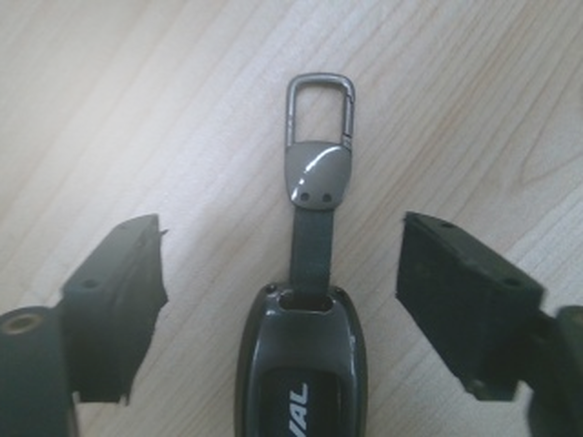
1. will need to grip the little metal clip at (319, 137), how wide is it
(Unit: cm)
The width across the little metal clip at (319, 137) works out to 2.1 cm.
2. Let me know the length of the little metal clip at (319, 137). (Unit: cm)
Tip to tip, the little metal clip at (319, 137) measures about 4.2 cm.
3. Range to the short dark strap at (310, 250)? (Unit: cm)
In camera coordinates, the short dark strap at (310, 250) has a depth of 12.4 cm.
